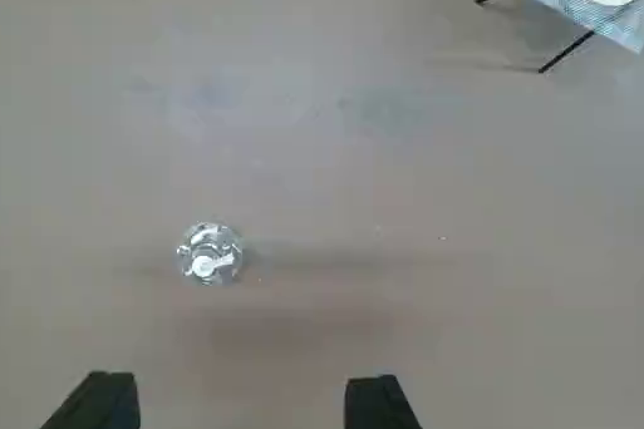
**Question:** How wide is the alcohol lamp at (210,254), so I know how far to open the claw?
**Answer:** 0.081 meters

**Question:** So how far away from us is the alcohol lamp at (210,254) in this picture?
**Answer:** 0.602 meters

